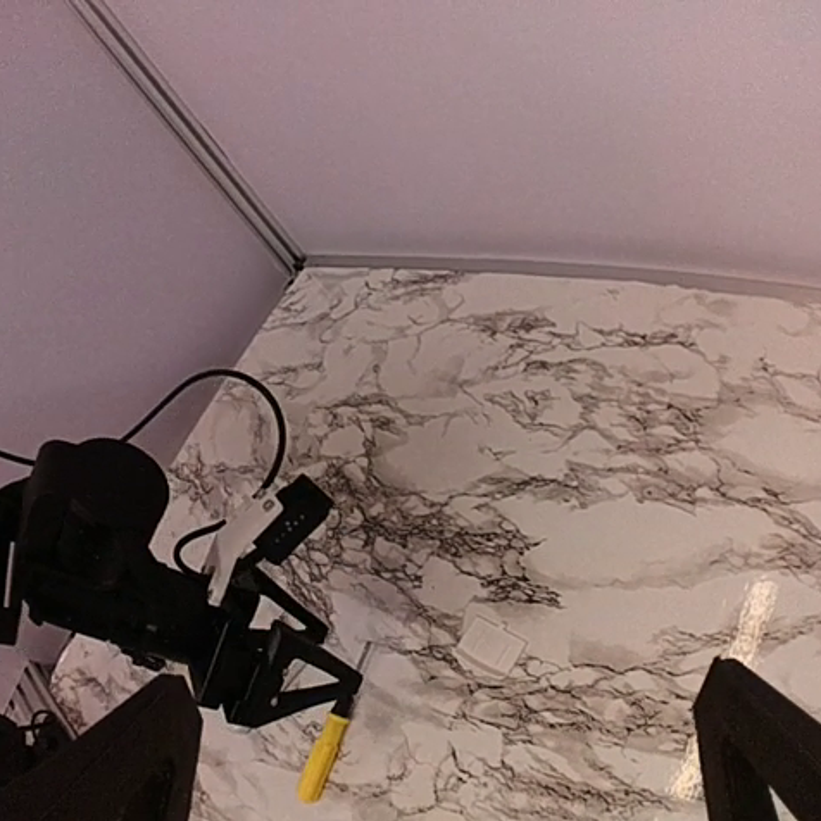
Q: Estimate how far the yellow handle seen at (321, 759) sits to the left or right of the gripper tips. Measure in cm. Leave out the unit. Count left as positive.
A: 9.3
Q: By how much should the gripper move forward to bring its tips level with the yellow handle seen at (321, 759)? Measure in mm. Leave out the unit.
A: 182
